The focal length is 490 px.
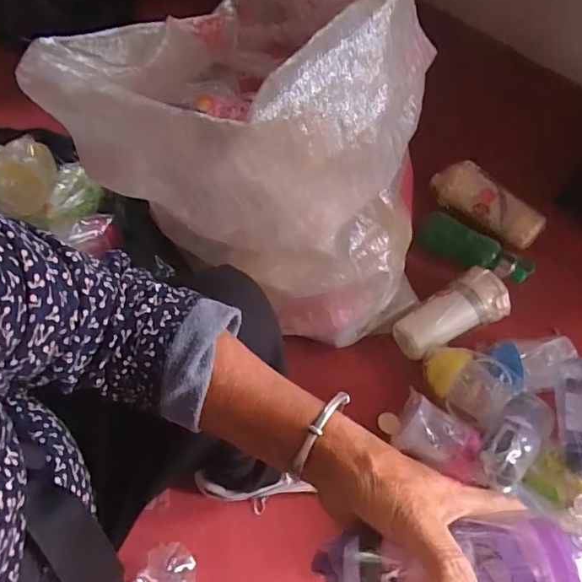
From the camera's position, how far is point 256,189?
1.364 ft

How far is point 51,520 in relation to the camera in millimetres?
262

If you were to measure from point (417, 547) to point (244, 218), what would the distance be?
0.989 feet

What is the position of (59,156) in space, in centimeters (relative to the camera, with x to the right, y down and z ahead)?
(-39.9, -23.2, 84.0)

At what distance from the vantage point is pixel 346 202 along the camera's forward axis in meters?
0.490

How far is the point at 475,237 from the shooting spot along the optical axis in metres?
0.922

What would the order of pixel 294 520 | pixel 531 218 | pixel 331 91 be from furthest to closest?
pixel 531 218 > pixel 294 520 > pixel 331 91

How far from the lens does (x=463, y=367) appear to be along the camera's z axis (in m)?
0.796

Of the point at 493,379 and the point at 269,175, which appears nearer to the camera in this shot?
the point at 269,175

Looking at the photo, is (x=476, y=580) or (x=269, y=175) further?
(x=269, y=175)

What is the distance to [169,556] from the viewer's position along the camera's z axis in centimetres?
64.8

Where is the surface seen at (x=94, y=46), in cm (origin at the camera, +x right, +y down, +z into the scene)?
(-23.4, -28.9, 57.9)

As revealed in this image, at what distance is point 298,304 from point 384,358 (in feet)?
0.714

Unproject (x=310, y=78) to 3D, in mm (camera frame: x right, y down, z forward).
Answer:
(15, -158, 368)

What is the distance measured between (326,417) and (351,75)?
26.4cm

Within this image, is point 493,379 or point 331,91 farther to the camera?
point 493,379

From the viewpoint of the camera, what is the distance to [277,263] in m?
0.596

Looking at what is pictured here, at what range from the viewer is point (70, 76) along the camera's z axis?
462mm

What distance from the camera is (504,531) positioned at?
0.876 ft

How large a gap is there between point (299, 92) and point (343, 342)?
52.8 cm

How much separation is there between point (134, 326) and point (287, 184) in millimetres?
180

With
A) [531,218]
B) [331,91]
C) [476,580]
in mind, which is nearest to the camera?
[476,580]

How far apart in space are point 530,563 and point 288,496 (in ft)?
1.704
